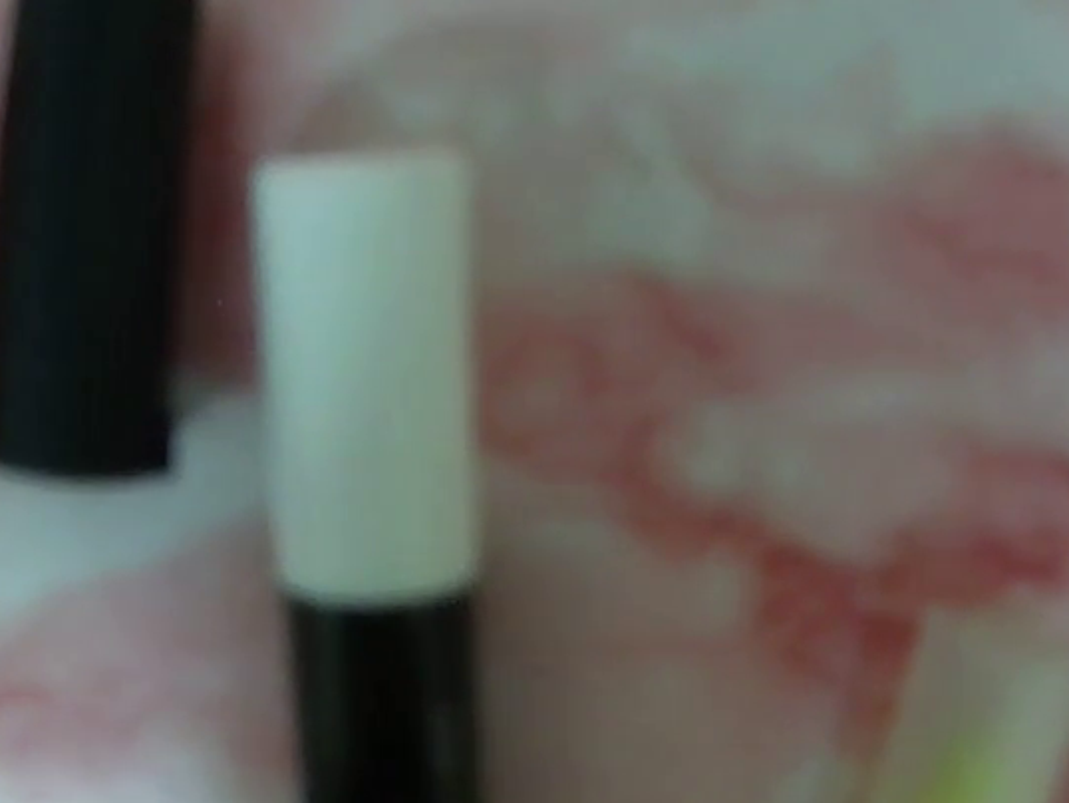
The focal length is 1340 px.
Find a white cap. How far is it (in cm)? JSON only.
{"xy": [358, 233], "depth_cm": 9.1}
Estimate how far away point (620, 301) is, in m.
0.103
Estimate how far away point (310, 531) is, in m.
0.093
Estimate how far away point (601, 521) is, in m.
0.104
